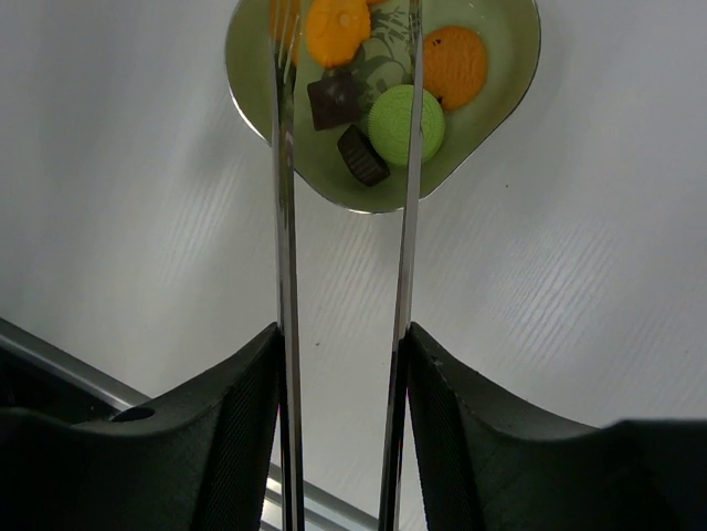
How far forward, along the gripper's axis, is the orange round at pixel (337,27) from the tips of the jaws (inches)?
6.6 inches
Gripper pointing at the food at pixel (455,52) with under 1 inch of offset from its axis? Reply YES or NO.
NO
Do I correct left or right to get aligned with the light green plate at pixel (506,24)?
right
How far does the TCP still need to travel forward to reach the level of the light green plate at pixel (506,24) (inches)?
6.1 inches
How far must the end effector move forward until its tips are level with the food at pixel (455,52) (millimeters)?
156 millimeters
